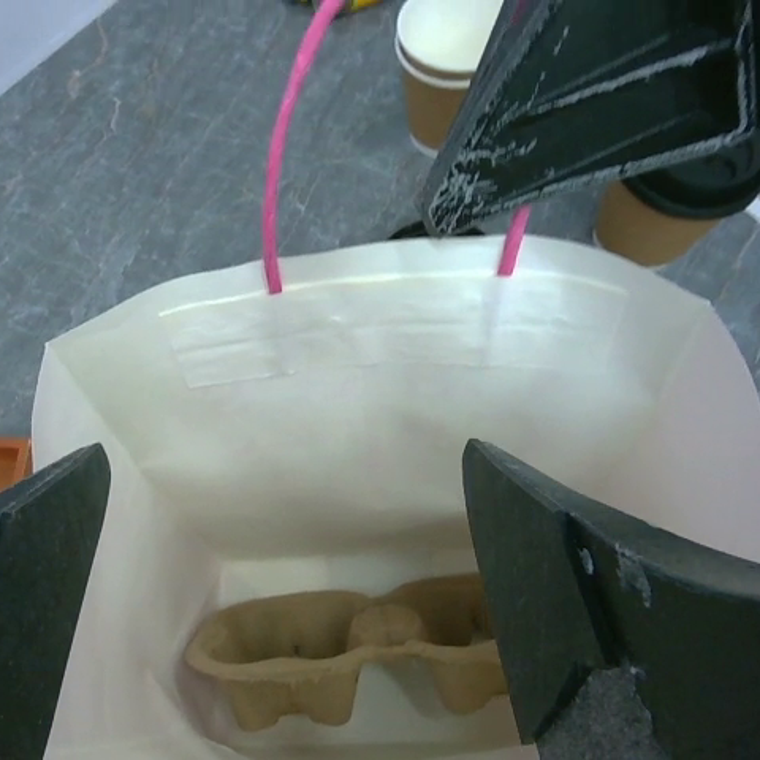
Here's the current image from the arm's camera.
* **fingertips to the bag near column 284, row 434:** 11.1 centimeters
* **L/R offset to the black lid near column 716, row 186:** right: 25.1 centimeters
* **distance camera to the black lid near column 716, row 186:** 35.9 centimeters
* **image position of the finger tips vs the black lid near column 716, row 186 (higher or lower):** lower
